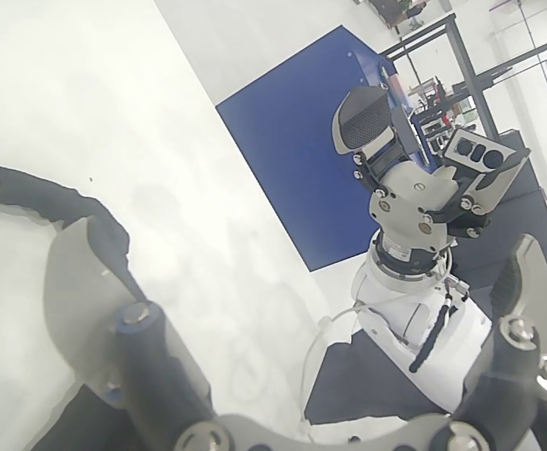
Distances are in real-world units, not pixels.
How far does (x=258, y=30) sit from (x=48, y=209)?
2.500 meters

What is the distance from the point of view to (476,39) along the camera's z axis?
18.197ft

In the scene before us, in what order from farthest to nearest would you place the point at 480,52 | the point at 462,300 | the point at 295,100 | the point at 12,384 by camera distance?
the point at 480,52 → the point at 295,100 → the point at 462,300 → the point at 12,384

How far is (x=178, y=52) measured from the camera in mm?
484

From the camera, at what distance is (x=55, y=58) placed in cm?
33.5

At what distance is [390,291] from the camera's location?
322 mm

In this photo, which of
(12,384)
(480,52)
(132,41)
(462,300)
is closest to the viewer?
(12,384)

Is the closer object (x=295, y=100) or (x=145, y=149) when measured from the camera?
(x=145, y=149)

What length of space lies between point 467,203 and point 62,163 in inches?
12.49

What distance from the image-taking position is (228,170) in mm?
482

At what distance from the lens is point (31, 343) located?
248 mm

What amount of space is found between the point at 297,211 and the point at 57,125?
0.468m

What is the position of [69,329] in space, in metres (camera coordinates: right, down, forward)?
(-0.047, 0.024, 0.089)

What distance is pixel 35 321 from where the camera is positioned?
0.255 m

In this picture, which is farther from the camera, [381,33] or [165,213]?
[381,33]

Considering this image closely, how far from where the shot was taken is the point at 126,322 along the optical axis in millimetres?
83

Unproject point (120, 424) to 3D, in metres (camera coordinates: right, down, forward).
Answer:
(-0.034, 0.045, 0.084)

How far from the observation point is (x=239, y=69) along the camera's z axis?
1.994 metres

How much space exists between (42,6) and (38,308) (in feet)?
0.895

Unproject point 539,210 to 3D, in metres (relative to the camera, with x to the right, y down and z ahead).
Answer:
(3.131, -0.175, 3.676)

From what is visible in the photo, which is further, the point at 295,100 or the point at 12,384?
the point at 295,100

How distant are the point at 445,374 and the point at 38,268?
346 millimetres

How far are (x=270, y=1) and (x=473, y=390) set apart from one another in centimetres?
327.5
